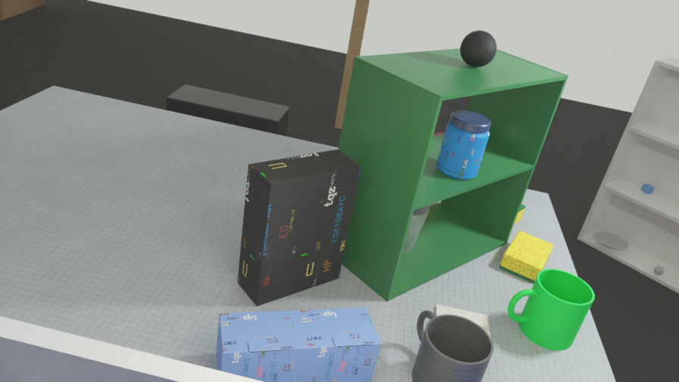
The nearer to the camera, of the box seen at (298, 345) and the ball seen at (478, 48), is the box.
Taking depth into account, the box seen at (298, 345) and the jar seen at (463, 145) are 41.4 centimeters apart.
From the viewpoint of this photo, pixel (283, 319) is 72.6 centimeters away.
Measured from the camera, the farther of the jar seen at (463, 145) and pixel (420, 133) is the jar seen at (463, 145).
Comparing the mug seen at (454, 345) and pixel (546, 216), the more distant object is pixel (546, 216).
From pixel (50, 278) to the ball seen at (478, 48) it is 73.1 centimeters.
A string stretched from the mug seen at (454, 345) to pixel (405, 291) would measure 15.4 centimeters.
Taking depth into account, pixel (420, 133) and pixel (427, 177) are 15.4 centimeters apart.
